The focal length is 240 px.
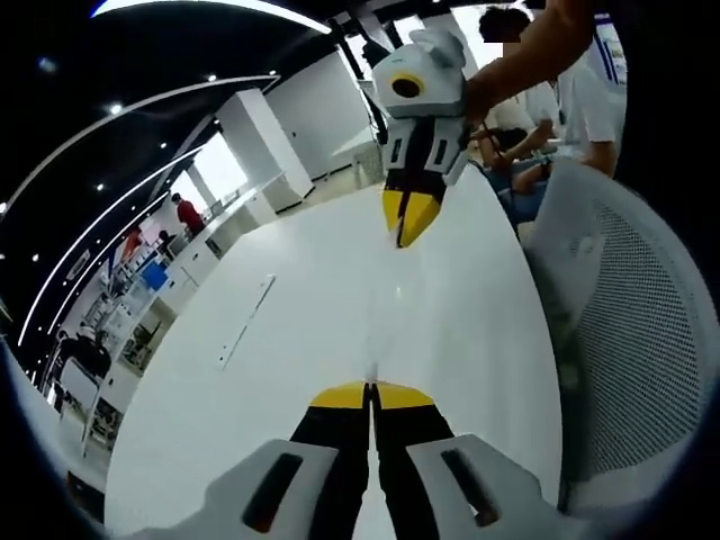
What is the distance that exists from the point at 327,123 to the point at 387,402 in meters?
5.323

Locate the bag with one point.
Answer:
(386, 309)

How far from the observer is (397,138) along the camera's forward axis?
20.6 centimetres

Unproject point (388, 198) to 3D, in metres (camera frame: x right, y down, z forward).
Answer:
(0.020, -0.066, 0.211)

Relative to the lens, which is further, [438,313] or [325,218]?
[325,218]

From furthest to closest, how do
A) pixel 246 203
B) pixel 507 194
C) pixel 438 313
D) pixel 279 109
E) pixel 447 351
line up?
pixel 279 109, pixel 246 203, pixel 507 194, pixel 438 313, pixel 447 351

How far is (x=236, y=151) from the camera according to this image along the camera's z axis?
3.895 meters

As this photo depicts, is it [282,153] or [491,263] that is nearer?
[491,263]

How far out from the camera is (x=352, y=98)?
3869 millimetres

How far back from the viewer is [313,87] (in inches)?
149.43

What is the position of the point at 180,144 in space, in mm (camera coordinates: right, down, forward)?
(-4283, -2914, 3615)

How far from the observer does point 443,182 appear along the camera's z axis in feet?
0.622

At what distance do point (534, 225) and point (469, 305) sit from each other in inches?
6.87

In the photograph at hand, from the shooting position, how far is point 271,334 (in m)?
0.443

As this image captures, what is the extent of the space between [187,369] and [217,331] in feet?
0.501

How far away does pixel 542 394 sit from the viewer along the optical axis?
0.574ft

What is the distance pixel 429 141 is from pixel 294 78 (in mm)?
5537

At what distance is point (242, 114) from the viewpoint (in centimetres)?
334.7
